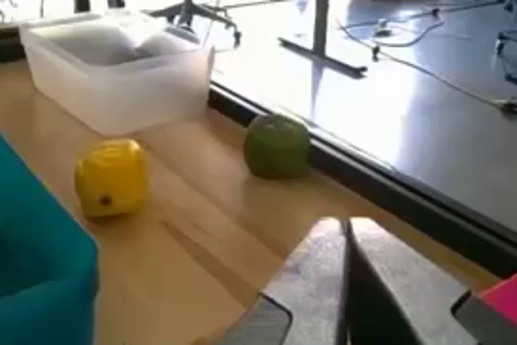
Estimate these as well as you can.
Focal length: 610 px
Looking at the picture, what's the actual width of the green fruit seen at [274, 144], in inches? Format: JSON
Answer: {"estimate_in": 1.9}
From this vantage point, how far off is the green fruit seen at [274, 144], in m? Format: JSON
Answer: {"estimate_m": 0.463}
